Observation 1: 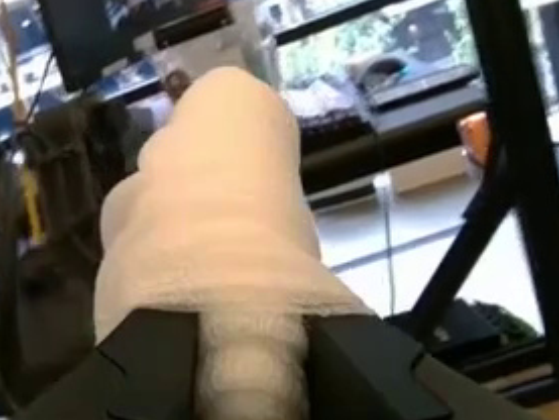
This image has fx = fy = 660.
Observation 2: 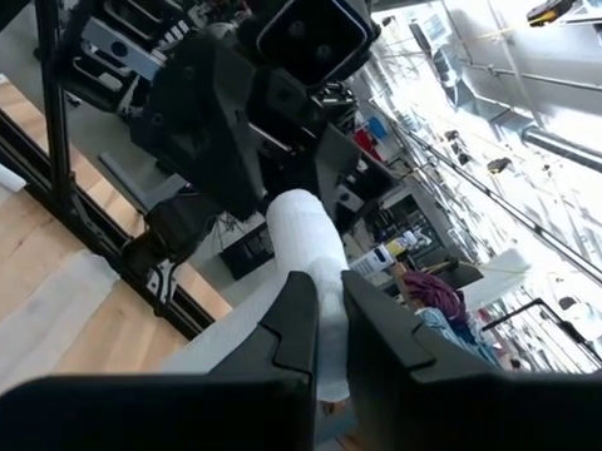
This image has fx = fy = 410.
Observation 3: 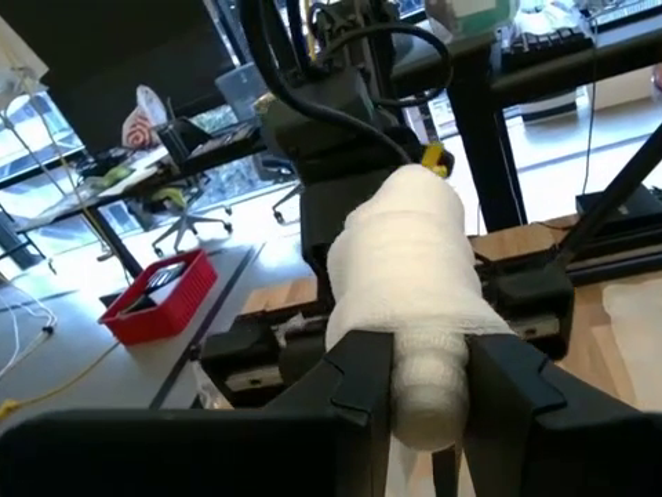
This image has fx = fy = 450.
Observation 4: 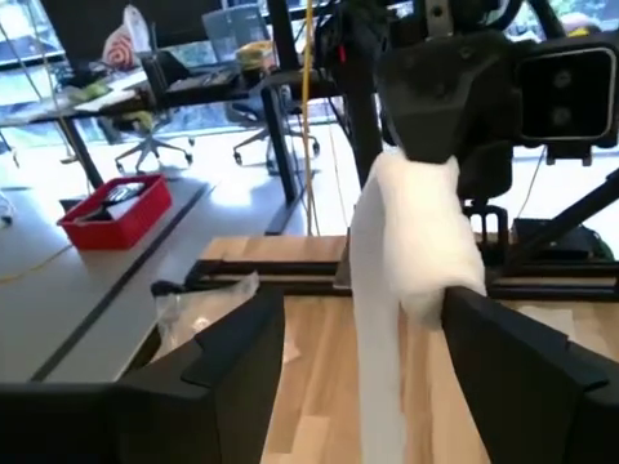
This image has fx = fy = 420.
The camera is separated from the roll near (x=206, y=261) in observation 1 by 0.1 meters.
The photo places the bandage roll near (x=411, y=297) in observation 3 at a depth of 0.1 meters.
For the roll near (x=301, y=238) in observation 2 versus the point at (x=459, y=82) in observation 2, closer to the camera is the roll near (x=301, y=238) in observation 2.
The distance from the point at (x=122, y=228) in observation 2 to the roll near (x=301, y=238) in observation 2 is 0.6 meters.
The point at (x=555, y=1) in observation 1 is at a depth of 3.2 meters.
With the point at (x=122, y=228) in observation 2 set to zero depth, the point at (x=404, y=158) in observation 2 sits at 4.6 meters.
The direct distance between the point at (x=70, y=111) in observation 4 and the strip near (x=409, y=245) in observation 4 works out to 2.6 meters.
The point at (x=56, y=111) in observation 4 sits 2.3 meters from the camera.
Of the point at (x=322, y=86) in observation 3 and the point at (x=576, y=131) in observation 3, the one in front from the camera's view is the point at (x=322, y=86) in observation 3.
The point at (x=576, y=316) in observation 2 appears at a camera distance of 4.2 meters.
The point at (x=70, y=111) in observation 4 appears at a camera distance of 2.3 meters.
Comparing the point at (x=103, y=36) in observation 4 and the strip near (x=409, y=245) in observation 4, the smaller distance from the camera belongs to the strip near (x=409, y=245) in observation 4.
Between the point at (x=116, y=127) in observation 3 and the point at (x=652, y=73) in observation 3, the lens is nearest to the point at (x=652, y=73) in observation 3.
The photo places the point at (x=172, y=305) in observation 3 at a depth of 2.4 meters.
